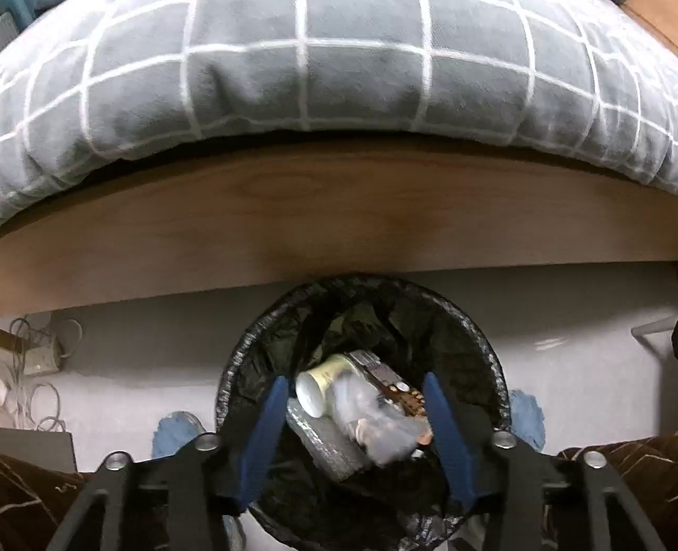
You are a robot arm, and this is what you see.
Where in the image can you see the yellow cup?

(318, 384)

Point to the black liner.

(482, 357)

